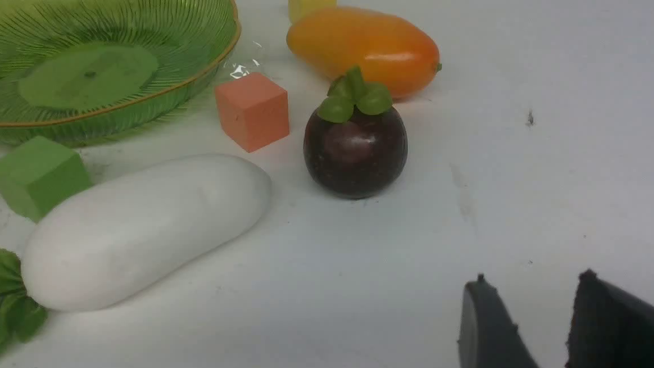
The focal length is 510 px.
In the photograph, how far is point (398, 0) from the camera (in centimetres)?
55.5

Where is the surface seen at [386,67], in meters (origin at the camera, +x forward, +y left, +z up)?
(0.362, -0.042, 0.081)

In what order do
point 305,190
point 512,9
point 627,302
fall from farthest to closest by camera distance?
point 512,9 > point 305,190 > point 627,302

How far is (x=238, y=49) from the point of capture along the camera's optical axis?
1.530 ft

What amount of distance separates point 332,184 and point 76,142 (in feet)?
0.577

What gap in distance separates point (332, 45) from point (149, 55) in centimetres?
17.5

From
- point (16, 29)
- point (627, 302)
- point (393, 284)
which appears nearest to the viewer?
point (627, 302)

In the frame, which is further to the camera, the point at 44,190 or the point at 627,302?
the point at 44,190

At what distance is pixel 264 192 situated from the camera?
29.0 cm

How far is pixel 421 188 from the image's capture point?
0.326m

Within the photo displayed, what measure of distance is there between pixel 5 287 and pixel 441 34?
16.04 inches

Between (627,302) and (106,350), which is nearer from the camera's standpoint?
(627,302)

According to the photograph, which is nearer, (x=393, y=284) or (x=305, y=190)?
(x=393, y=284)

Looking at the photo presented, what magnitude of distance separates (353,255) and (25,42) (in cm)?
35.5

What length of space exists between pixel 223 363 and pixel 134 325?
0.050 meters

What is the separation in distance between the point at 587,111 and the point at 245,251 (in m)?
0.282

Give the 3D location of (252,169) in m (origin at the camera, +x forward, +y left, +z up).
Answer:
(0.286, 0.041, 0.008)

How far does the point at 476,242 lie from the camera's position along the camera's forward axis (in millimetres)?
290

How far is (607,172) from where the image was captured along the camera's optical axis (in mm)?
338

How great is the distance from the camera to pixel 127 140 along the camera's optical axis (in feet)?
1.195

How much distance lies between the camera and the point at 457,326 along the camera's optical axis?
0.249m

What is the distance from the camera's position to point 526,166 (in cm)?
34.2

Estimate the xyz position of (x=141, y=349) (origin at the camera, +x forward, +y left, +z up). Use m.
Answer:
(0.241, 0.086, -0.077)
